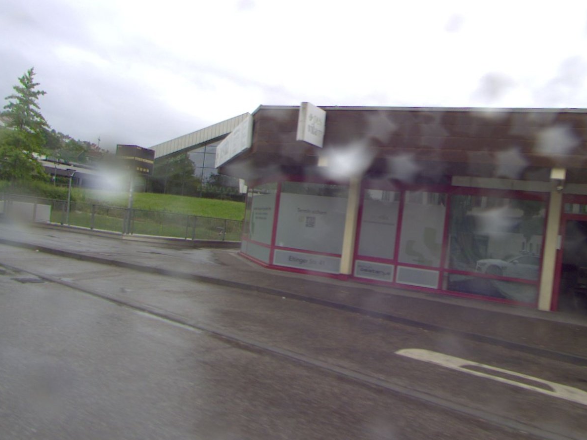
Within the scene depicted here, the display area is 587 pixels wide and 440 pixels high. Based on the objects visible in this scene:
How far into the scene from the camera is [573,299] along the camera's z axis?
568 inches

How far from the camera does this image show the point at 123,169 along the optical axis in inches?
809

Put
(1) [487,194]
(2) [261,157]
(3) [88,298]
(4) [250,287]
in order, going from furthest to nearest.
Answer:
(2) [261,157] > (1) [487,194] > (4) [250,287] > (3) [88,298]

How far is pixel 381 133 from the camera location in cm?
1063

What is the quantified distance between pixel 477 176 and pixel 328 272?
4.74m

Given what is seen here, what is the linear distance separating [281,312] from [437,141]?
480 cm

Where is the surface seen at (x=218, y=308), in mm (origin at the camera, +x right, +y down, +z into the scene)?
(-1210, 1410, 8319)

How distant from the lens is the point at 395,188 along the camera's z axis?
12.7 meters

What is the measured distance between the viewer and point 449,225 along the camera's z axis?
12150mm

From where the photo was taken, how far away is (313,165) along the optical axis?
1354cm

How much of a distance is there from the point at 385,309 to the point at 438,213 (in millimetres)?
4254

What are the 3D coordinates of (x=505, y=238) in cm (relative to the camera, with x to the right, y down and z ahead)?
(511, 41, 1123)

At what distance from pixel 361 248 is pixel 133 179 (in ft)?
37.7

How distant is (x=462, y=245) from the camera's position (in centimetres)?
1189

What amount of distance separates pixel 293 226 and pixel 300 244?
0.57 m

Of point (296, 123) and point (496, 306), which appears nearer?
point (496, 306)

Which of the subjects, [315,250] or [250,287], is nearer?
[250,287]

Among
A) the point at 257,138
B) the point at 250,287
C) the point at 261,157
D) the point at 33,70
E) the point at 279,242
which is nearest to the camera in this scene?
the point at 250,287

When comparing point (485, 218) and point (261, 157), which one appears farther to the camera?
point (261, 157)

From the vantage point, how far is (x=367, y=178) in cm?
1311

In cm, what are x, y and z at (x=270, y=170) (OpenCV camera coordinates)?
(-70, -150, 1580)

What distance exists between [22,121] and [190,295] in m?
41.2

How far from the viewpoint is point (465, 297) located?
38.0 feet
